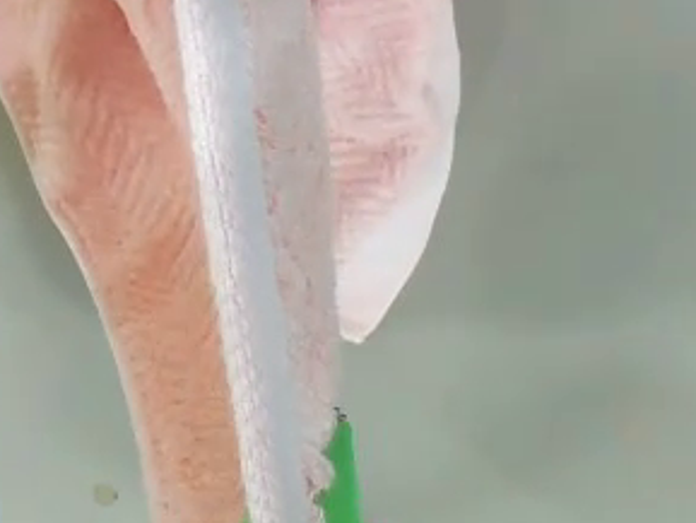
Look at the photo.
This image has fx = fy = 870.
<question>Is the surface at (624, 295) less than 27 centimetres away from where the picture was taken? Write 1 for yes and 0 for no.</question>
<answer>0</answer>
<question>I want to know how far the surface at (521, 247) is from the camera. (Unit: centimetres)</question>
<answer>Close to 49 centimetres.</answer>
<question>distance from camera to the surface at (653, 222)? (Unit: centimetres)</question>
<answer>Approximately 47 centimetres.</answer>
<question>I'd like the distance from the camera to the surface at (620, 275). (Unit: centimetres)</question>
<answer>That's 48 centimetres.</answer>
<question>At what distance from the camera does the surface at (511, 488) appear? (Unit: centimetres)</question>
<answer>The camera is 52 centimetres from the surface at (511, 488).</answer>
